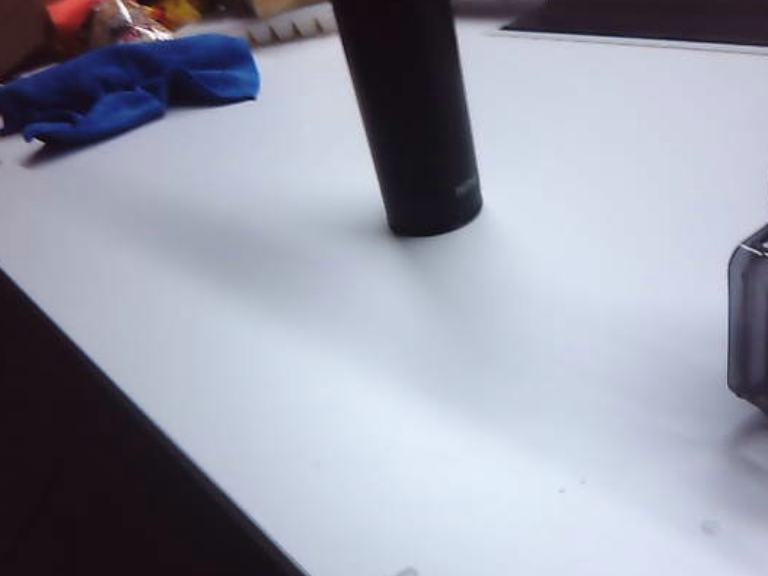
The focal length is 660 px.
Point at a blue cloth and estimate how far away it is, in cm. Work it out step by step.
Position in the image: (112, 89)
Edges: (3, 120), (250, 53)
Span in the image = sqrt((250 - 3)**2 + (120 - 53)**2) = 256 px
Real span ~ 29.6 cm
Distance from the camera = focal length * real span / span in the image = 660 * 29.6 / 256 = 76.3 cm
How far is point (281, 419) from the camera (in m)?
0.306
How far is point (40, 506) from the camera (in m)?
1.294
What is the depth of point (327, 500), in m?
0.263
